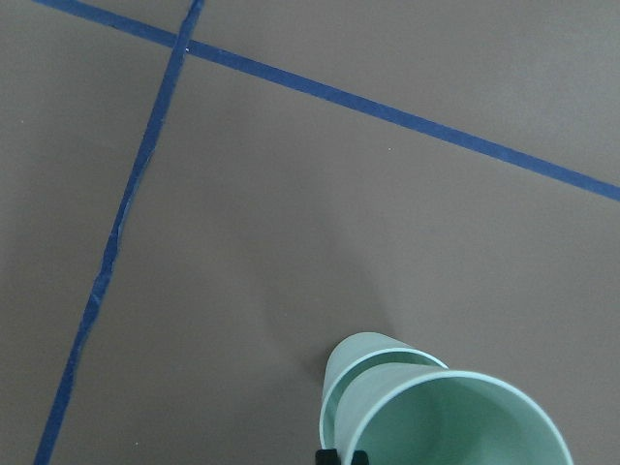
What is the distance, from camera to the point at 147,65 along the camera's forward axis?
0.974 ft

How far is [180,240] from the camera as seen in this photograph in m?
0.300

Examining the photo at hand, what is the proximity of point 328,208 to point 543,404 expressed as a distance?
20.4cm

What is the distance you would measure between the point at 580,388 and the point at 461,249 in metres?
0.132

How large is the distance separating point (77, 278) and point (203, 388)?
0.110 metres

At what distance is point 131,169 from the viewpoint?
0.297m

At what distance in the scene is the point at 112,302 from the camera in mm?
297

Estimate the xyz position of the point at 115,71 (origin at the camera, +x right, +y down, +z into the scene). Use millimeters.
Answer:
(-128, -108, 296)

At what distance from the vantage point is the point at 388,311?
0.308 metres

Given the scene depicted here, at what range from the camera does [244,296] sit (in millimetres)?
303

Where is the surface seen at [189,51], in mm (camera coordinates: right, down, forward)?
(-80, -122, 298)

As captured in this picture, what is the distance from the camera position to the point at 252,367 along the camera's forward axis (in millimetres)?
303

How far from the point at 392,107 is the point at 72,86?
0.213m

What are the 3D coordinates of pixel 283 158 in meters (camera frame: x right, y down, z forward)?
(-0.018, -0.052, 0.303)

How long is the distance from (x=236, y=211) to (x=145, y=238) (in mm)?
62

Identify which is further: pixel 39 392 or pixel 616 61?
pixel 616 61

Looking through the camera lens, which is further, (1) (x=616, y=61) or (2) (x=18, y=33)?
(1) (x=616, y=61)

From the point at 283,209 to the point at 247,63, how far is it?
10.0cm

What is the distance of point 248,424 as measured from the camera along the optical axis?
30.4 centimetres

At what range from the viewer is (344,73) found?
0.305m
